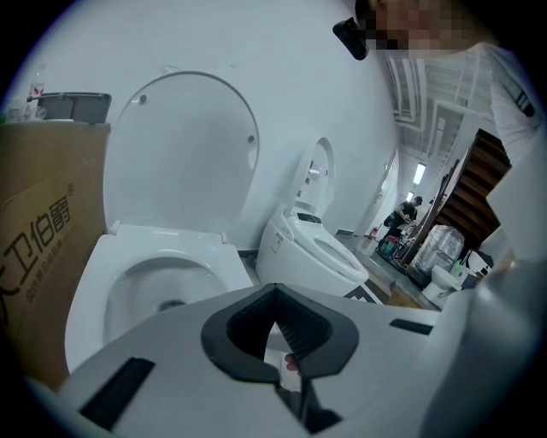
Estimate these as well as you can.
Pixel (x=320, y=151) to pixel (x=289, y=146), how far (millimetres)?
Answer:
241 mm.
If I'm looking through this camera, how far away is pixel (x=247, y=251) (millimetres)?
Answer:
968 mm.
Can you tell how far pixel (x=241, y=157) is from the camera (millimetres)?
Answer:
324 mm.
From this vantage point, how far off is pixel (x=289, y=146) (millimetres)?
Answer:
728 mm.
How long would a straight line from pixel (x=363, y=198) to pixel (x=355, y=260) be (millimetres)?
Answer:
1689 mm.
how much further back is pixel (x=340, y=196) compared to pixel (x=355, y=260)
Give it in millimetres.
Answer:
720 mm.
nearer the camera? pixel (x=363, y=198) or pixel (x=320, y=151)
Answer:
Pixel (x=320, y=151).
